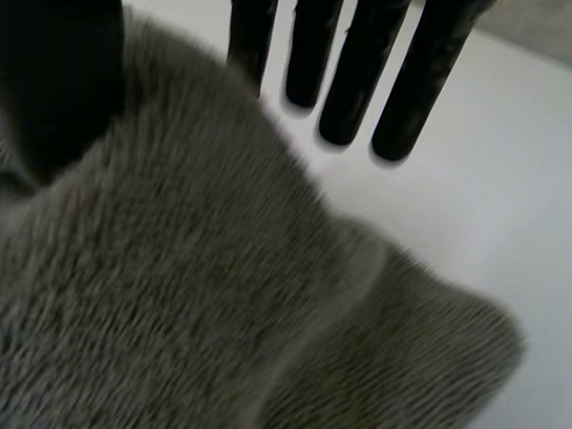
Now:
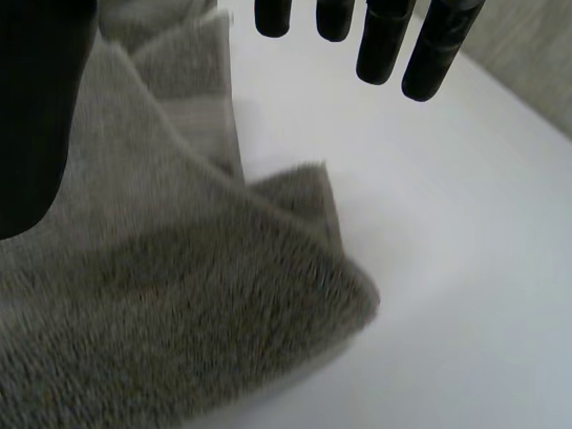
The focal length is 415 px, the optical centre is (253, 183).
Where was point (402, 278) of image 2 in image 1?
[366, 197]
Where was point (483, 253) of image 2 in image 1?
[434, 155]
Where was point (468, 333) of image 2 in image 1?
[438, 226]
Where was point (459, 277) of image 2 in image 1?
[417, 181]
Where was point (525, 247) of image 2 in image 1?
[471, 138]
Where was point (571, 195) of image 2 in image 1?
[502, 82]
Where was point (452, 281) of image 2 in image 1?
[412, 186]
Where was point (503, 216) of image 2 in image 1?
[444, 117]
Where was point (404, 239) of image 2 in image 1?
[359, 163]
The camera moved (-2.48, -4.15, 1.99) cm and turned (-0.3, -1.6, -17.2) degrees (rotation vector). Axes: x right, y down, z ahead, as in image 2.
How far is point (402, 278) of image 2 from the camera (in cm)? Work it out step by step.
In image 1: (366, 197)
Lens distortion: small
Without the rotation = (366, 197) rotated by (0.3, 1.6, 17.2) degrees = (369, 230)
Shift in y = 230 − 278 = -48 px
Pixels from centre = 230 − 183 = 47 px
Depth = (focal length × move down − pixels from centre × move ahead) ÷ shift = (415 × (-4.15) − 47 × 1.99) ÷ (-48) = (-1722.25 − 93.53) ÷ (-48) = -1815.78 ÷ (-48) = 37.8 cm
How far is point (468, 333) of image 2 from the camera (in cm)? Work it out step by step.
In image 1: (438, 226)
Lens distortion: small
Without the rotation = (438, 226) rotated by (0.3, 1.6, 17.2) degrees = (431, 279)
Shift in y = 279 − 333 = -54 px
Pixels from centre = 279 − 183 = 96 px
Depth = (focal length × move down − pixels from centre × move ahead) ÷ shift = (415 × (-4.15) − 96 × 1.99) ÷ (-54) = (-1722.25 − 191.04) ÷ (-54) = -1913.29 ÷ (-54) = 35.4 cm
